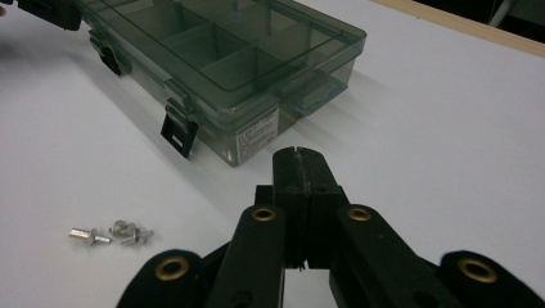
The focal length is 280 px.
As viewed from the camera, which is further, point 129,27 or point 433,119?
point 433,119

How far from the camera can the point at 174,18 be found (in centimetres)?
23.9

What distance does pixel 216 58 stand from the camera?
0.228 meters

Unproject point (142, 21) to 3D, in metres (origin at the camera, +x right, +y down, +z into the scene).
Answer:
(-0.104, -0.106, 0.222)

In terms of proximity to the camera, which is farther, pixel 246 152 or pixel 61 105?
pixel 61 105

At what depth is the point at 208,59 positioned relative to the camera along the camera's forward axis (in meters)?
0.224

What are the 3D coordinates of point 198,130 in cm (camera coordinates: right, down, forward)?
(-4.7, -1.5, 17.9)

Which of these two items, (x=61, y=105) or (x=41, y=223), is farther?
(x=61, y=105)

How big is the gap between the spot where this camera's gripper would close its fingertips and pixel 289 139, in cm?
8.4

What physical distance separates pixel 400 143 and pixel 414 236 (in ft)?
0.229

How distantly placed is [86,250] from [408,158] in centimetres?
19.6

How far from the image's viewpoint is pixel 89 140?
0.622 feet

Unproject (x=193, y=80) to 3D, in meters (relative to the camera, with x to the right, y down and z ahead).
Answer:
(-0.044, -0.041, 0.155)

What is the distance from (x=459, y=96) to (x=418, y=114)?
0.049 meters

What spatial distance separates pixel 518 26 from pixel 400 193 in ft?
5.645

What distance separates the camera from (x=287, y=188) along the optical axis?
7.9 centimetres

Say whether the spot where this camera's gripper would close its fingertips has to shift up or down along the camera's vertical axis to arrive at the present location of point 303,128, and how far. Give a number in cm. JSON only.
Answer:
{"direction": "up", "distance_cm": 2.4}

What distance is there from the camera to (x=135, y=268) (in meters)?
0.137

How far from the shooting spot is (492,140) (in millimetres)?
199

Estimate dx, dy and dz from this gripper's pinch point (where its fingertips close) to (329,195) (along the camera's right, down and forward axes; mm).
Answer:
(7, 5, -36)

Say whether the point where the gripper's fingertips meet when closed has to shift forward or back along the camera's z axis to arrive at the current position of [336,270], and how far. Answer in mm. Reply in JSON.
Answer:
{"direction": "back", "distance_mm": 36}

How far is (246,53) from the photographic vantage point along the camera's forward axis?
18.7 centimetres

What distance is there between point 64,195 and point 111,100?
86mm

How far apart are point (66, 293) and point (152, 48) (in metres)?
0.141

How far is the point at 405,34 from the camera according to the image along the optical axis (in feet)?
0.980

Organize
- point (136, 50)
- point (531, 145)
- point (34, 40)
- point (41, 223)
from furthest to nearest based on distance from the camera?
point (34, 40), point (531, 145), point (136, 50), point (41, 223)

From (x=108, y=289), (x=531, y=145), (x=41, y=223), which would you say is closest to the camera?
(x=108, y=289)
